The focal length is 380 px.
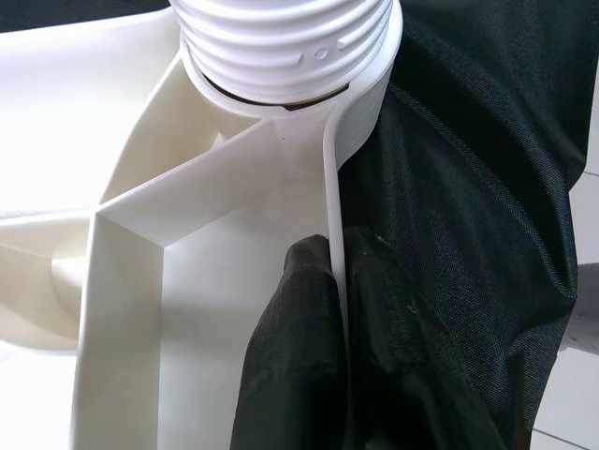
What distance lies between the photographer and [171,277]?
0.428 feet

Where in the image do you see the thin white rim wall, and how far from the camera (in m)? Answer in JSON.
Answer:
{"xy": [335, 216], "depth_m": 0.085}

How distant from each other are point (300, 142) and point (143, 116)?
50 millimetres

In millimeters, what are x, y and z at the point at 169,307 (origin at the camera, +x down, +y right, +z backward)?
(28, -44, -128)

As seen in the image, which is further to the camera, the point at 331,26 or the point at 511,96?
the point at 511,96

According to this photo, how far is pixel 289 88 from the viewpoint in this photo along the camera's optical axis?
0.09m

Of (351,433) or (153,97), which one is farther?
(153,97)

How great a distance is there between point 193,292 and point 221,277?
0.43 inches

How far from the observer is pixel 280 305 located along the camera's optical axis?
6.6 cm

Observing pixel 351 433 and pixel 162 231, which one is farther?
pixel 162 231

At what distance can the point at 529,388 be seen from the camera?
0.355 feet

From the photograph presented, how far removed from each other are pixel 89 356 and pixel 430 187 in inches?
4.19

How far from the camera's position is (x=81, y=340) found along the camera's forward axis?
9.5 cm

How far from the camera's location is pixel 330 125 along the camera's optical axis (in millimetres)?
89

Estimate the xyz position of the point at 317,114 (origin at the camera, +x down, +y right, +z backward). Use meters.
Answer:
(-0.027, 0.004, -0.094)

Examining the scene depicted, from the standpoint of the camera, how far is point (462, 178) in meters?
0.12

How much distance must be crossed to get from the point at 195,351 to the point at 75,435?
4.0 centimetres

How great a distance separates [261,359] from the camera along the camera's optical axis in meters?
0.06
